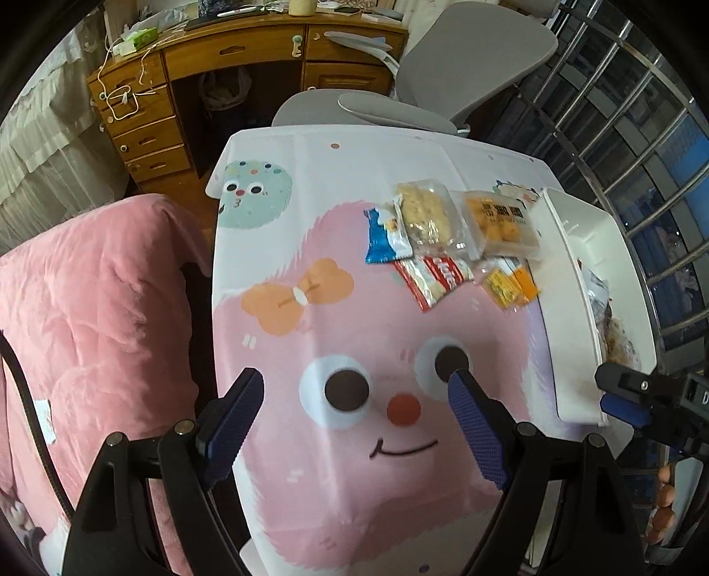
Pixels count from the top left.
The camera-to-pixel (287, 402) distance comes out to 23.2 centimeters.
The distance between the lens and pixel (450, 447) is 23.8 centimeters.
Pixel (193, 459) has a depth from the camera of 6.1 centimeters.
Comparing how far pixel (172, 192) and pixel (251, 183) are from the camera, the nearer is pixel (251, 183).
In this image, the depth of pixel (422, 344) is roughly 27.0 centimeters.
